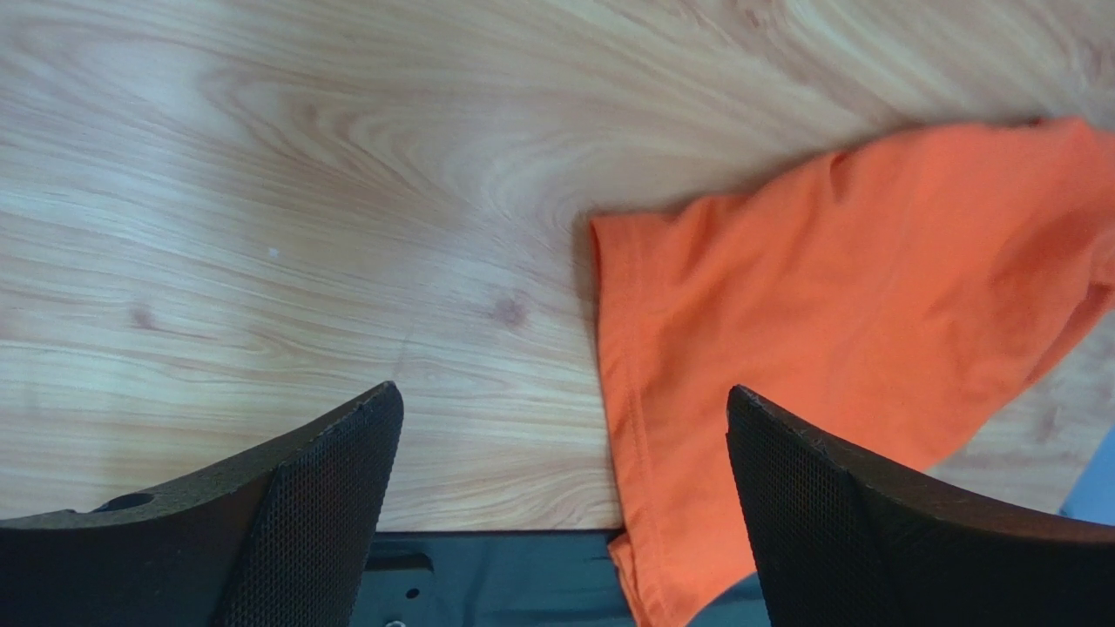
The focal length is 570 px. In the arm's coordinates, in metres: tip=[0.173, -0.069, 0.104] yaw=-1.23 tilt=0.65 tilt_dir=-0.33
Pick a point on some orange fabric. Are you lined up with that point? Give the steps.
Orange fabric: at (881, 290)
Where the gripper would land if lowered vertically: (459, 282)
Error right in the image ≈ 0.263 m
Error up in the image ≈ -0.038 m
Image right, in the arm's axes = (cos(yaw), sin(yaw)) = (cos(-1.23), sin(-1.23)) = (0.334, -0.942)
Image up, in the arm's axes = (-sin(yaw), cos(yaw)) = (0.942, 0.334)
Move = error right · image right + error up · image up = 0.263 · (0.334, -0.942) + (-0.038) · (0.942, 0.334) = (0.052, -0.260) m
Target = tip + move = (0.173, -0.069) + (0.052, -0.260) = (0.225, -0.329) m
Length of the move = √(0.052² + (-0.260)²) = 0.265 m
Lined up (within 0.02 m)? 0.265 ≥ 0.02, so no
